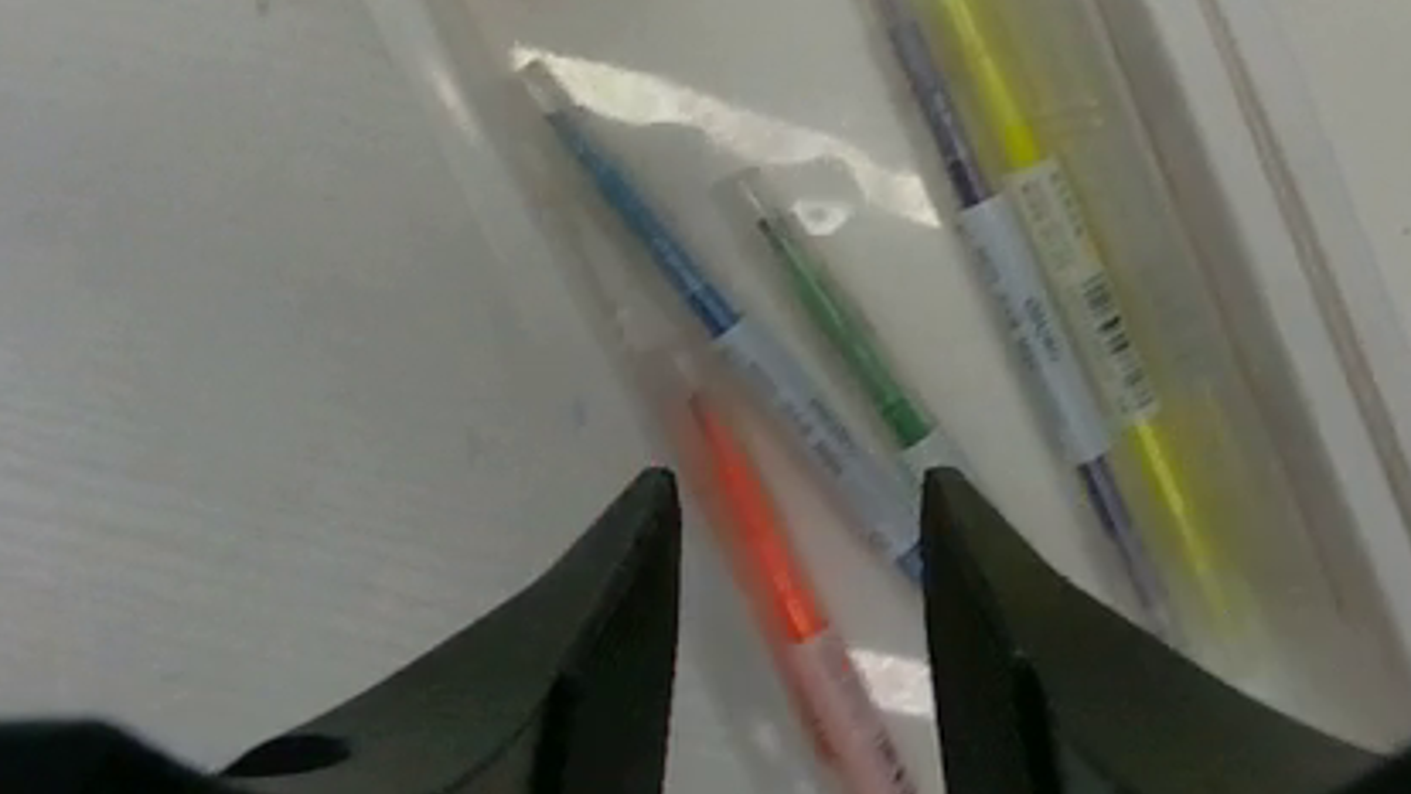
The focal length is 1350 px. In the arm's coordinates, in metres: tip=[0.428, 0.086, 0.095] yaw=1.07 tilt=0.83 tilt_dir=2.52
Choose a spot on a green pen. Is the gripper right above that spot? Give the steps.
Green pen: pixel (843, 325)
Spot straight below the gripper: (745, 393)
Gap right in the image ≈ 0.017 m
Gap up in the image ≈ 0.010 m
Image right, in the arm's axes = (cos(yaw), sin(yaw)) = (cos(1.07), sin(1.07)) = (0.480, 0.877)
Image up, in the arm's axes = (-sin(yaw), cos(yaw)) = (-0.877, 0.480)
Move = gap right × image right + gap up × image up = 0.017 × (0.480, 0.877) + 0.010 × (-0.877, 0.480) = (-0.001, 0.020) m
New position = tip + move = (0.428, 0.086) + (-0.001, 0.020) = (0.427, 0.106) m
Distance to move = √((-0.001)² + 0.020²) = 0.02002 m
Lined up (within 0.02 m)? 0.02002 ≥ 0.02, so no
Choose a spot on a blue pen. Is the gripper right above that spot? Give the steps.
Blue pen: pixel (761, 359)
Spot straight below the gripper: (745, 393)
Gap right in the image ≈ 0.002 m
Gap up in the image ≈ 0.006 m
Image right, in the arm's axes = (cos(yaw), sin(yaw)) = (cos(1.07), sin(1.07)) = (0.480, 0.877)
Image up, in the arm's axes = (-sin(yaw), cos(yaw)) = (-0.877, 0.480)
Move = gap right × image right + gap up × image up = 0.002 × (0.480, 0.877) + 0.006 × (-0.877, 0.480) = (-0.004, 0.005) m
New position = tip + move = (0.428, 0.086) + (-0.004, 0.005) = (0.424, 0.091) m
Distance to move = √((-0.004)² + 0.005²) = 0.006 m
Lined up (within 0.02 m)? 0.006 < 0.02, so yes
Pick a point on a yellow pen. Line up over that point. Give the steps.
Yellow pen: pixel (1041, 185)
Spot straight below the gripper: (745, 393)
Gap right in the image ≈ 0.050 m
Gap up in the image ≈ 0.034 m
Image right, in the arm's axes = (cos(yaw), sin(yaw)) = (cos(1.07), sin(1.07)) = (0.480, 0.877)
Image up, in the arm's axes = (-sin(yaw), cos(yaw)) = (-0.877, 0.480)
Move = gap right × image right + gap up × image up = 0.050 × (0.480, 0.877) + 0.034 × (-0.877, 0.480) = (-0.006, 0.060) m
New position = tip + move = (0.428, 0.086) + (-0.006, 0.060) = (0.422, 0.146) m
Distance to move = √((-0.006)² + 0.060²) = 0.060 m
Lined up before the move (within 0.02 m)? 0.060 ≥ 0.02, so no
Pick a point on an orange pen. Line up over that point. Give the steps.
Orange pen: pixel (812, 655)
Spot straight below the gripper: (745, 393)
Gap right in the image ≈ 0.012 m
Gap up in the image ≈ -0.046 m
Image right, in the arm's axes = (cos(yaw), sin(yaw)) = (cos(1.07), sin(1.07)) = (0.480, 0.877)
Image up, in the arm's axes = (-sin(yaw), cos(yaw)) = (-0.877, 0.480)
Move = gap right × image right + gap up × image up = 0.012 × (0.480, 0.877) + (-0.046) × (-0.877, 0.480) = (0.046, -0.012) m
New position = tip + move = (0.428, 0.086) + (0.046, -0.012) = (0.474, 0.074) m
Distance to move = √(0.046² + (-0.012)²) = 0.048 m
Lined up before the move (within 0.02 m)? 0.048 ≥ 0.02, so no
